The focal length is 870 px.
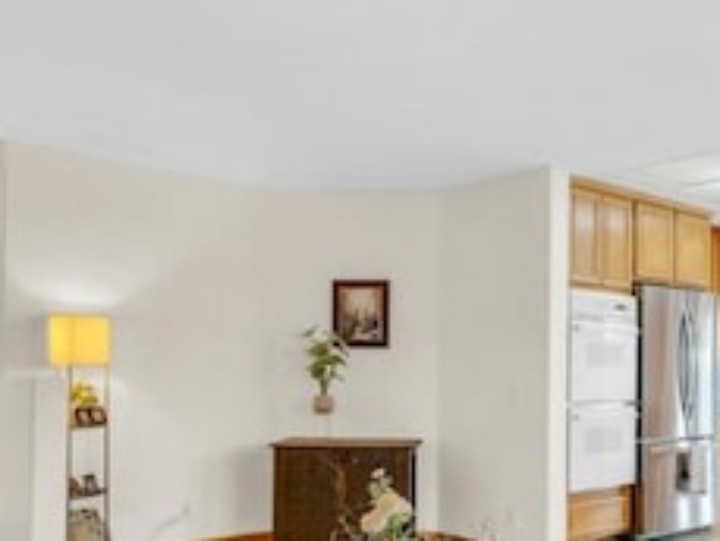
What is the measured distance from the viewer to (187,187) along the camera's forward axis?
587 cm

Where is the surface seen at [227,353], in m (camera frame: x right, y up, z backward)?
(-0.83, -0.58, -5.88)

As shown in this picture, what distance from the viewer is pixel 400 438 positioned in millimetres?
5834

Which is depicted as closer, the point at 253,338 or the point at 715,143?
the point at 715,143

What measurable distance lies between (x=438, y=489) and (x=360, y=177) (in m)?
2.15

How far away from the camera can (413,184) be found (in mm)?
5985

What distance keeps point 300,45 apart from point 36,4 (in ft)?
3.02

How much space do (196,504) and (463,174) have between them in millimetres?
2728

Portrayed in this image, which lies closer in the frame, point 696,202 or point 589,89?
point 589,89

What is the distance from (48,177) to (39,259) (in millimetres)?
467

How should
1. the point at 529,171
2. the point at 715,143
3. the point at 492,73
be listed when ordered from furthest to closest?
the point at 529,171 → the point at 715,143 → the point at 492,73

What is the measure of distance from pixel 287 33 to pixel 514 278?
253 centimetres

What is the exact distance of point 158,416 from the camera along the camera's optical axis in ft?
18.3

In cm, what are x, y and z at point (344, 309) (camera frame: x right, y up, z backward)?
(-8, -30, -612)

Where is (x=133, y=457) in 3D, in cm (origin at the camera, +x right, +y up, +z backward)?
(-136, -118, -546)

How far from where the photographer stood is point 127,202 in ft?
18.4

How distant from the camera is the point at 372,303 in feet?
19.9

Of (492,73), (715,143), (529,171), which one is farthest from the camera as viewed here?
(529,171)

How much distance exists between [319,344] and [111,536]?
5.70ft

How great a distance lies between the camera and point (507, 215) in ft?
18.4

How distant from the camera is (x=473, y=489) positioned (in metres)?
5.63

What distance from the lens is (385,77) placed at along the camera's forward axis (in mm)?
3937

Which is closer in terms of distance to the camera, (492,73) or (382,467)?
(492,73)
